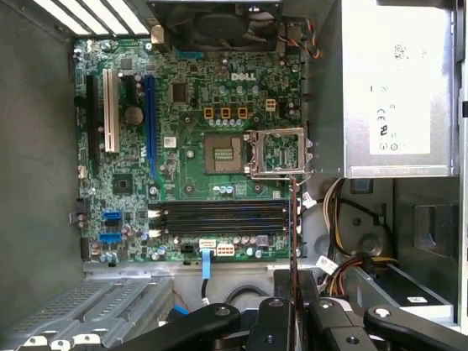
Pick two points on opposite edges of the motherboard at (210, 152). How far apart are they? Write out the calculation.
Real size ≈ 24.7 cm
Endpoints: (78, 150), (307, 154)
Size in pixels = √((307 - 78)² + (154 - 150)²) = 229 px
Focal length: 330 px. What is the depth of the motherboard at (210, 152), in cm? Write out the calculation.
Distance = focal length × real size / size in pixels = 330 × 24.7 / 229 = 35.6 cm
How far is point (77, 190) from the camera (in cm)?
36.0
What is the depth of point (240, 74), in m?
0.36
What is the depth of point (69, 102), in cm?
34.8
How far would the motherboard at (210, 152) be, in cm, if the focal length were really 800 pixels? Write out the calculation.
Distance = focal length × real size / size in pixels = 800 × 24.7 / 229 = 86.3 cm
